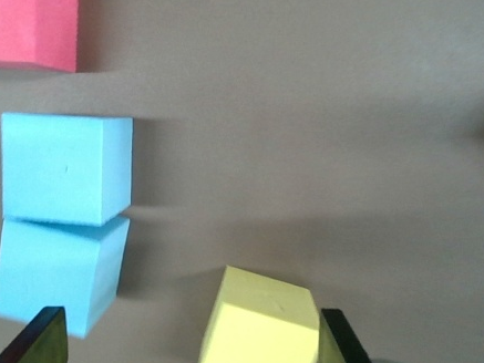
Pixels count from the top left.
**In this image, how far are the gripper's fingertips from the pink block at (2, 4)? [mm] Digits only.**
199

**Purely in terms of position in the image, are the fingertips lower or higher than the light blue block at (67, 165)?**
lower

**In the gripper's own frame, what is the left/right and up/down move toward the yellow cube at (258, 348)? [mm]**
right: 33 / down: 49

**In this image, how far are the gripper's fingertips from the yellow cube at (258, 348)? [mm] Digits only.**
101

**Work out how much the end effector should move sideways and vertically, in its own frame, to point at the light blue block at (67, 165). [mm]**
left: 76 / up: 58

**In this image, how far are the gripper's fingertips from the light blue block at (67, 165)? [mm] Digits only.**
126

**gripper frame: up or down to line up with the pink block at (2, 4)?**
up

